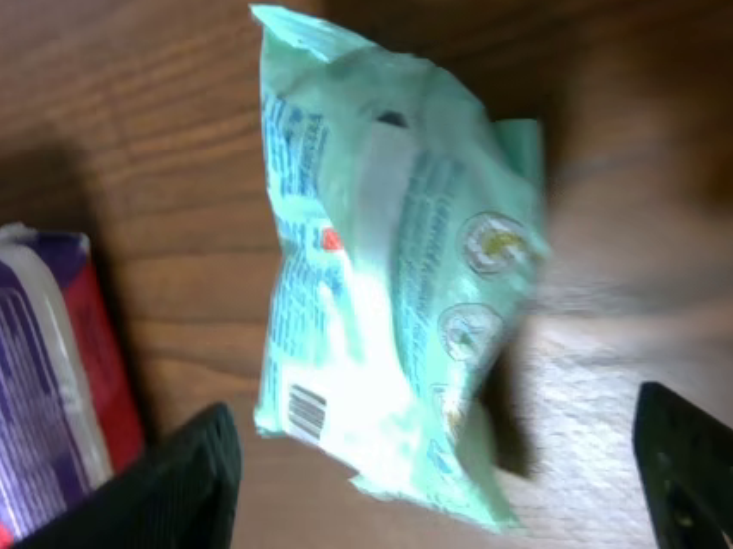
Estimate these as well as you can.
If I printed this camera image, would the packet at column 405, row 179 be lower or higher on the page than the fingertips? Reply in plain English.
In the camera image, the packet at column 405, row 179 appears higher than the fingertips.

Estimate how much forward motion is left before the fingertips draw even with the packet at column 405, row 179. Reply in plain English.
Depth-wise, along the approach, the packet at column 405, row 179 lies in front of the fingers by 2.3cm.

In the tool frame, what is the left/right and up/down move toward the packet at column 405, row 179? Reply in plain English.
To center the packet at column 405, row 179 on the tool axis, the gripper moves 0.3cm to the left and 3.9cm up.

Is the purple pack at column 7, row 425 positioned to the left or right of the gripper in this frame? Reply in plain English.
Horizontally, the purple pack at column 7, row 425 is offset from the gripper to the left.

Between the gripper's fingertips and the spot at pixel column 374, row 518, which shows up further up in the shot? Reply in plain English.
The gripper's fingertips are further up in the shot.

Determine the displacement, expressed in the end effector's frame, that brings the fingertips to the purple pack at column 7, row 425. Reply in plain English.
Using the gripper's own axes, the move from the fingertips to the purple pack at column 7, row 425 is 12.5cm to the left, 5.0cm down and 5.5cm forward.

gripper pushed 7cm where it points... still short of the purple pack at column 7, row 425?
no

